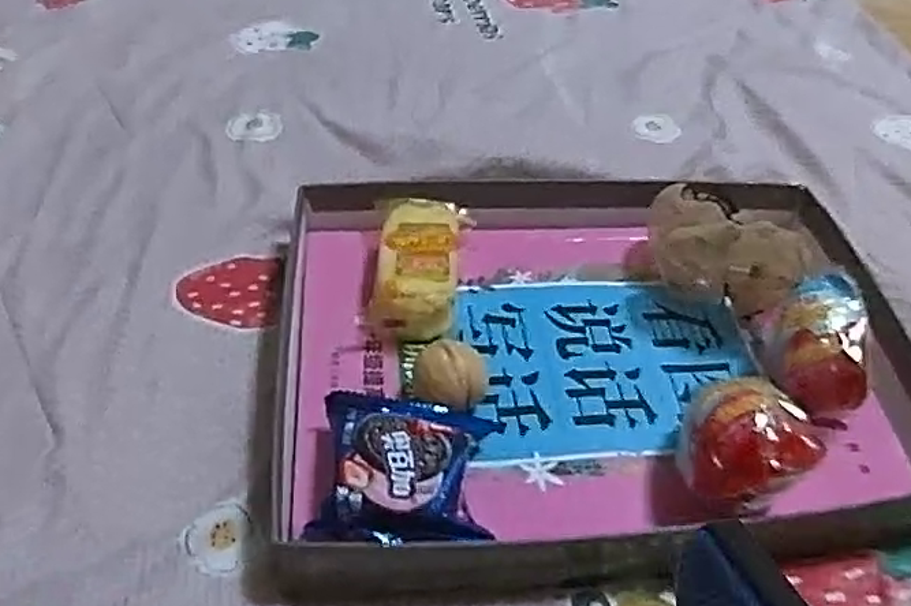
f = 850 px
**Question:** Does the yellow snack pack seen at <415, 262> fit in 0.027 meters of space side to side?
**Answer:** No.

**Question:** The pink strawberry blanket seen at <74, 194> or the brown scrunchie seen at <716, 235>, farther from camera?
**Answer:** pink strawberry blanket

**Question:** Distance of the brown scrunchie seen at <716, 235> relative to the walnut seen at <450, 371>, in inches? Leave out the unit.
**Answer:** 6.1

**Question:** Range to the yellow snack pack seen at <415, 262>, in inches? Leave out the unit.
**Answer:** 16.3

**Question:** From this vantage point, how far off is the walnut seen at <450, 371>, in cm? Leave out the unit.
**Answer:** 35.6

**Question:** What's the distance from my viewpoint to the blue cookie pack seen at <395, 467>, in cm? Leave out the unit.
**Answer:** 31.8

